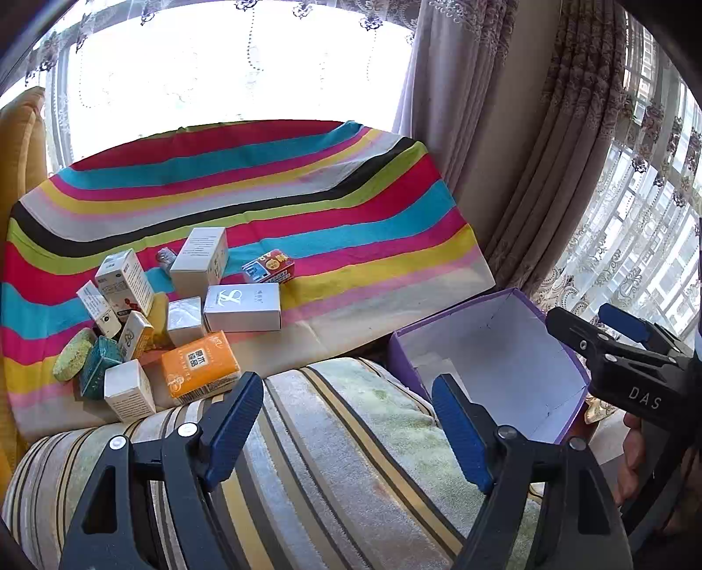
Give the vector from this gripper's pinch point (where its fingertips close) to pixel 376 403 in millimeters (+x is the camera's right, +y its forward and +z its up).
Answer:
(22, 58, -39)

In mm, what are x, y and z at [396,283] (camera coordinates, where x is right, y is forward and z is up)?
(73, 388, 28)

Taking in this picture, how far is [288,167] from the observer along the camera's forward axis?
61.9 centimetres

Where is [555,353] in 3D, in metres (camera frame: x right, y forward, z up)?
(0.376, 0.374, -0.090)

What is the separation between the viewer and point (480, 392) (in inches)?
15.61

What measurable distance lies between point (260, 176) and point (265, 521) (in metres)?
0.67

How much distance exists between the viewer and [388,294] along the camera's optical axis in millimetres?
368

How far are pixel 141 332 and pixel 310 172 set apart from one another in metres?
0.55

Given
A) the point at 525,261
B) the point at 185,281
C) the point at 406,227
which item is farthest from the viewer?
the point at 525,261

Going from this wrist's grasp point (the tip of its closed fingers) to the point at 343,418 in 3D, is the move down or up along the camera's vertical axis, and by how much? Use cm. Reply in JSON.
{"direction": "down", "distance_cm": 4.3}

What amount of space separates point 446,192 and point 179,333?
0.51 metres

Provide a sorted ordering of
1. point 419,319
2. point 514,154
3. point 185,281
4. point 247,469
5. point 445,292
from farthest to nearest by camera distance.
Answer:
point 514,154, point 445,292, point 419,319, point 185,281, point 247,469

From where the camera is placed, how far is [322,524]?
0.328 feet

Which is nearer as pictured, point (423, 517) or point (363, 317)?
point (423, 517)

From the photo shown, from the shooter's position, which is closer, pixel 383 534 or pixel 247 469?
pixel 383 534

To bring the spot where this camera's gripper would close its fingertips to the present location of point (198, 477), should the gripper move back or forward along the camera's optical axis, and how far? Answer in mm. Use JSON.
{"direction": "back", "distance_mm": 76}

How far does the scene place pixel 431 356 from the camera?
394 millimetres

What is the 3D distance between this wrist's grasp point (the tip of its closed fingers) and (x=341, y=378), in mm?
97

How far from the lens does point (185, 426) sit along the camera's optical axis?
0.228 feet

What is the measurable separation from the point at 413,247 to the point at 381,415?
13.93 inches

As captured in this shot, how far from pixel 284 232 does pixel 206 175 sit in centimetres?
32.3

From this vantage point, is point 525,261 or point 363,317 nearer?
point 363,317

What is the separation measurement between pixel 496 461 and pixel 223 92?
805mm

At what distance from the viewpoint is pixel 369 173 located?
550mm

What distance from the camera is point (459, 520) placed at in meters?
0.10

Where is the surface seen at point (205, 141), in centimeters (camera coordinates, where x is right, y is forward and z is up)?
(-34.5, 51.4, 39.8)

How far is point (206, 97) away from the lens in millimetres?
472
